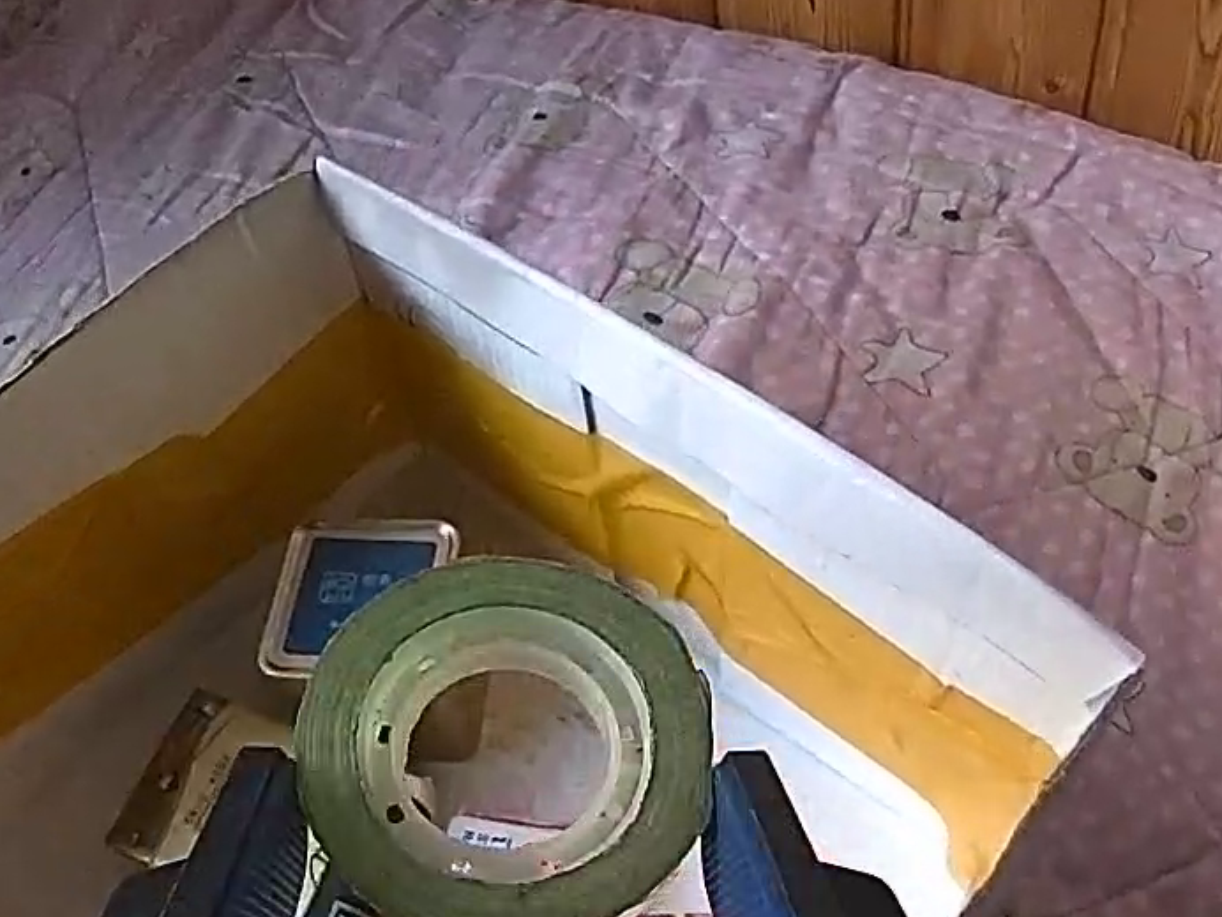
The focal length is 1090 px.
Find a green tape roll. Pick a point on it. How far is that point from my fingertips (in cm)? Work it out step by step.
Where the fingertips would meet: pixel (509, 795), depth ≈ 12.9 cm
Green tape roll: pixel (477, 617), depth ≈ 12.9 cm
Ahead = object depth - fingertip depth = 12.9 - 12.9 = 0.0 cm
Right of the fingertips ≈ -0.4 cm
Down from the fingertips ≈ -2.2 cm
Distance = sqrt(ahead^2 + right^2 + down^2) = sqrt(0.0^2 + (-0.4)^2 + (-2.2)^2) = 2.2 cm
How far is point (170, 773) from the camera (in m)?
0.28
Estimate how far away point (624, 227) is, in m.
0.40
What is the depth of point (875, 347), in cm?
34.9
